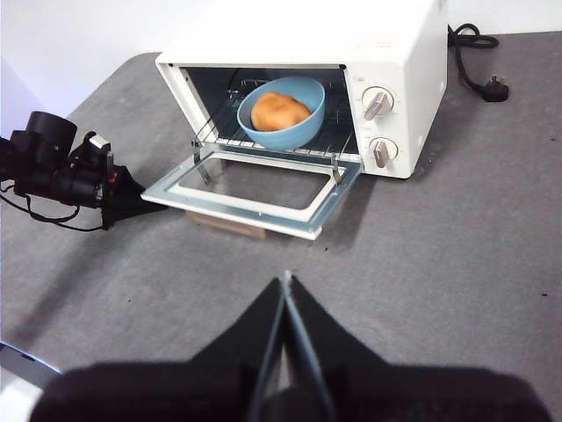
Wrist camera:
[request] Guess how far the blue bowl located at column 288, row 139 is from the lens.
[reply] 50.5 centimeters
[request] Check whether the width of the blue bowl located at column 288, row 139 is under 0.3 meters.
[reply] yes
